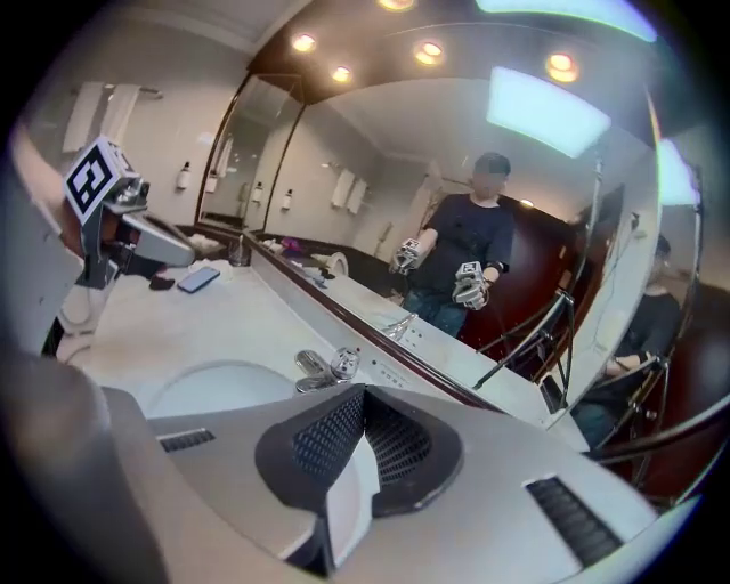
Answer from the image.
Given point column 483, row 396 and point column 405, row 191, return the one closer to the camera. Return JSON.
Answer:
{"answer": "point column 483, row 396"}
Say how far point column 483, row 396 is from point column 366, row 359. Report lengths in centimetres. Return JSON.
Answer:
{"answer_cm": 27.3}
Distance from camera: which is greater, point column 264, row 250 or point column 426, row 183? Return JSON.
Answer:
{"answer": "point column 426, row 183"}
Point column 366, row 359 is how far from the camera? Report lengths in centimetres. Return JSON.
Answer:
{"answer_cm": 41.3}
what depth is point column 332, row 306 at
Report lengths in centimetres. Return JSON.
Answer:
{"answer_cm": 45.8}
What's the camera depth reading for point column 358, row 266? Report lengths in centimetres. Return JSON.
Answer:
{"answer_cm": 205.6}
